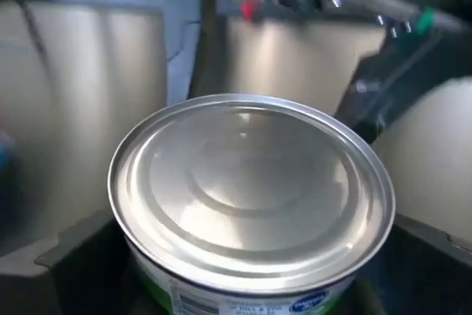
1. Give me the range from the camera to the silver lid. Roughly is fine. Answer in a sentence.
The distance between the lens and the silver lid is 8 centimetres.
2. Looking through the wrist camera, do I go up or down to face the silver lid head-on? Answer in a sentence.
In the camera picture, the vertical way to aim at the silver lid is up.
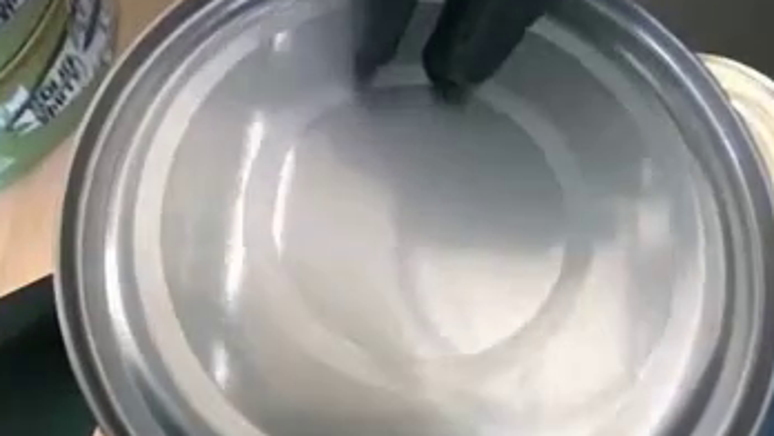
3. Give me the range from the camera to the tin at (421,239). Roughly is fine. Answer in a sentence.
The distance between the lens and the tin is 10 centimetres.
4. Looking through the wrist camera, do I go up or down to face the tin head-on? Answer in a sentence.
In the camera picture, the vertical way to aim at the tin is up.
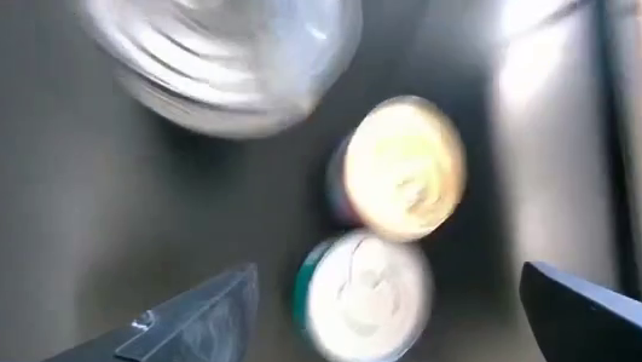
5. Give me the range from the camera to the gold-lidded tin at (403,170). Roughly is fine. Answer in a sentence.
The distance between the lens and the gold-lidded tin at (403,170) is 26 centimetres.
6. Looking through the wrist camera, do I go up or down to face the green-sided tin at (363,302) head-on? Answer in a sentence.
In the camera picture, the vertical way to aim at the green-sided tin at (363,302) is down.
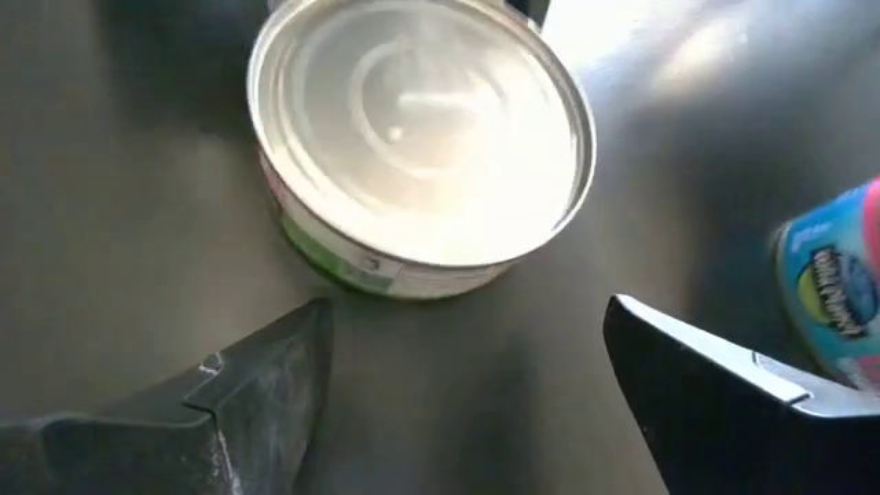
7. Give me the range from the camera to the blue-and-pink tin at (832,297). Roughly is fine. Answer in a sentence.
The distance between the lens and the blue-and-pink tin at (832,297) is 14 centimetres.
